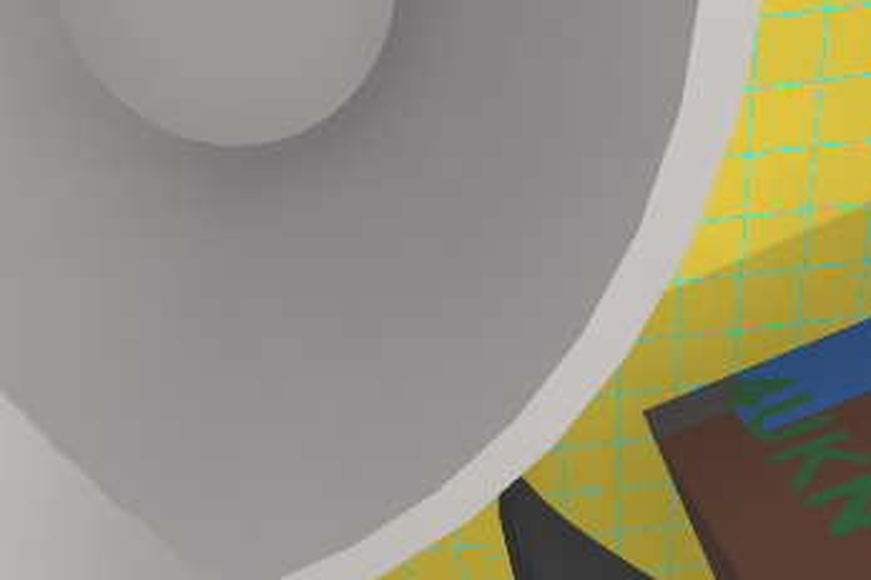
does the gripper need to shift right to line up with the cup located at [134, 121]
nope
